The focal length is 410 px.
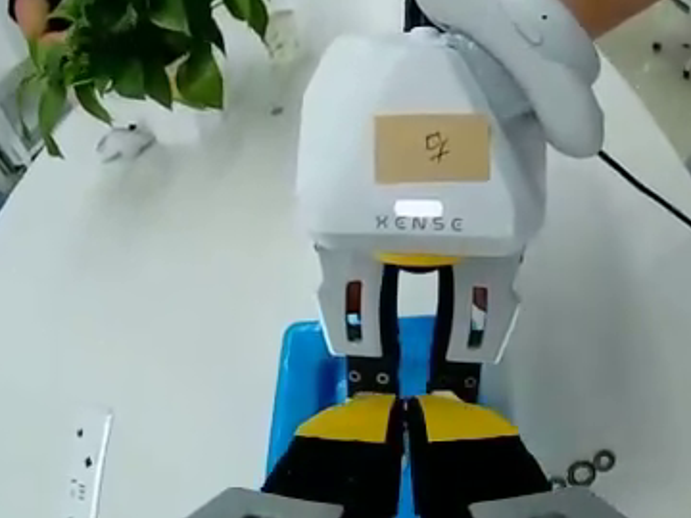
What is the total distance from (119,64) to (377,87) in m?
0.41

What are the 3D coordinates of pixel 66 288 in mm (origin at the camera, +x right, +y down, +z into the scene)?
(-362, 48, 432)

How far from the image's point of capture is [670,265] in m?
0.26

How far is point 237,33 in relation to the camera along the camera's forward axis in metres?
0.81

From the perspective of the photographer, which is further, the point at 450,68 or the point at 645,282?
the point at 645,282

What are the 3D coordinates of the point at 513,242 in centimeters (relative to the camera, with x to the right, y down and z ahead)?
(3.9, -0.3, 8.9)

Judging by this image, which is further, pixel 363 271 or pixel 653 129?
pixel 653 129

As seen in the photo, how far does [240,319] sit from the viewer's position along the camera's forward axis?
1.125 feet

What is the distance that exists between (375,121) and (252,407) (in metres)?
0.26

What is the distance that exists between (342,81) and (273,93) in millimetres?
527

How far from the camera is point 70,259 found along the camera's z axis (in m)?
0.46

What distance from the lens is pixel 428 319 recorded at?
23.9 centimetres

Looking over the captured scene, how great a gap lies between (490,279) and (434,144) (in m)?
0.08

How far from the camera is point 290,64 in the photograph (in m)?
0.62

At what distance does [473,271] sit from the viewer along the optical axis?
0.495ft

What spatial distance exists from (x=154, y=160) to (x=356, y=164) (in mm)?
552

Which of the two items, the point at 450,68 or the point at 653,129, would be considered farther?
the point at 653,129

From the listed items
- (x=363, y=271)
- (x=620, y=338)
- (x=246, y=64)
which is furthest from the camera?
(x=246, y=64)

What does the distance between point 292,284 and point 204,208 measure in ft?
0.56

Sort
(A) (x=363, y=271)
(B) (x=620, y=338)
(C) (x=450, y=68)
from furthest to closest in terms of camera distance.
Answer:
(B) (x=620, y=338), (A) (x=363, y=271), (C) (x=450, y=68)

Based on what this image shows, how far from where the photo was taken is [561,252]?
0.30m

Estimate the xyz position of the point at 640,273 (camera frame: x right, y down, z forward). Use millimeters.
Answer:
(233, 18, 263)

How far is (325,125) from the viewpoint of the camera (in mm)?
96
